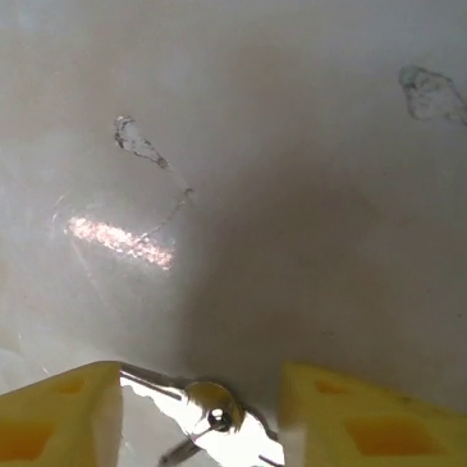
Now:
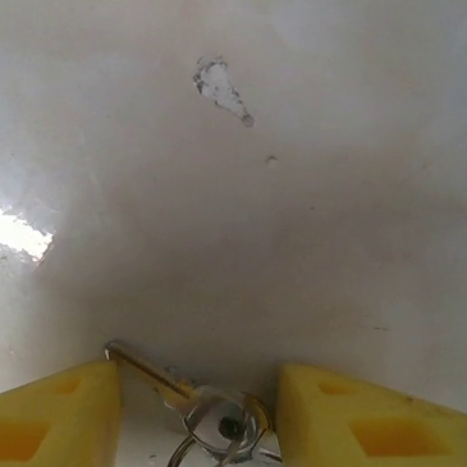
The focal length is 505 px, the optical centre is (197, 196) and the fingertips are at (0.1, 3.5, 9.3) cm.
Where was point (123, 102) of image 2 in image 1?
[72, 166]
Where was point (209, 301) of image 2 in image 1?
[175, 316]
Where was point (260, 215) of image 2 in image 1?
[193, 239]
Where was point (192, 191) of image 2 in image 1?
[136, 227]
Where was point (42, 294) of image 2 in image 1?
[56, 324]
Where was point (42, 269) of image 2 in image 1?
[51, 304]
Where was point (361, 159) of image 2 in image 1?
[264, 176]
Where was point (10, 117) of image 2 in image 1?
[7, 191]
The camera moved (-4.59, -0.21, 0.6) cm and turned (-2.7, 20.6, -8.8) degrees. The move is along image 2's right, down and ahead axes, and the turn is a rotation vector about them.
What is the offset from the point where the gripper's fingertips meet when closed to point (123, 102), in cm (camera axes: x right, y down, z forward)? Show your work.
Same point in image 1: (72, 166)
Lens distortion: small
Without the rotation = (72, 166) rotated by (2.7, -20.6, 8.8) degrees = (-141, 96)
Shift in x = -141 − 123 = -264 px
Pixels from centre = -141 − 197 = -338 px
Depth = (focal length × move right − pixels from centre × move ahead) ÷ shift = (505 × (-4.59) − (-338) × 0.6) ÷ (-264) = (-2317.95 − (-202.8)) ÷ (-264) = -2115.15 ÷ (-264) = 8.0 cm
Right of the camera = (x − centre x) × depth ÷ focal length = (123 − 197) × 8.0 ÷ 505 = -1.2 cm
Down from the camera = (y − centre y) × depth ÷ focal length = (102 − 196) × 8.0 ÷ 505 = -1.5 cm
From the fingertips = (right, down, depth) − fingertips = (-1.2, -1.5, 8.0) − (0.1, 3.5, 9.3) = (-1.3, -5.0, -1.3) cm
Would closing now pinch that exact spot? no
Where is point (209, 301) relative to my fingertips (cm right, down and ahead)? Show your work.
Same point in image 1: (175, 316)
Lens distortion: small
Without the rotation = (175, 316) rotated by (2.7, -20.6, 8.8) degrees = (-35, 281)
Shift in x = -35 − 209 = -244 px
Pixels from centre = -35 − 197 = -232 px
Depth = (focal length × move right − pixels from centre × move ahead) ÷ shift = (505 × (-4.59) − (-232) × 0.6) ÷ (-244) = (-2317.95 − (-139.2)) ÷ (-244) = -2178.75 ÷ (-244) = 8.9 cm
Right of the camera = (x − centre x) × depth ÷ focal length = (209 − 197) × 8.9 ÷ 505 = 0.2 cm
Down from the camera = (y − centre y) × depth ÷ focal length = (301 − 196) × 8.9 ÷ 505 = 1.9 cm
From the fingertips = (right, down, depth) − fingertips = (0.2, 1.9, 8.9) − (0.1, 3.5, 9.3) = (0.1, -1.6, -0.4) cm
Would closing now pinch that exact spot? maybe
